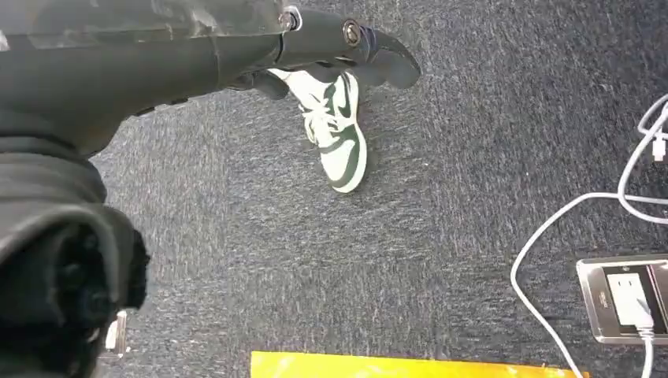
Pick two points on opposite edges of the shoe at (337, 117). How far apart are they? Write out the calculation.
Real size ≈ 11.1 cm
Opposite edges: (306, 133), (359, 106)
Apparent size = sqrt((359 - 306)^2 + (133 - 106)^2) = 59 px
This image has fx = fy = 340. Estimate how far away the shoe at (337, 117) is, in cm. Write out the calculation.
Depth = focal length * real size / apparent size = 340 * 11.1 / 59 = 64.0 cm
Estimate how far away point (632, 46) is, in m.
0.459
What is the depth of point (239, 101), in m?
0.815
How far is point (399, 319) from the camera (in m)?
0.543
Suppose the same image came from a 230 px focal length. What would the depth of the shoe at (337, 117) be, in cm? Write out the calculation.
Depth = focal length * real size / apparent size = 230 * 11.1 / 59 = 43.3 cm
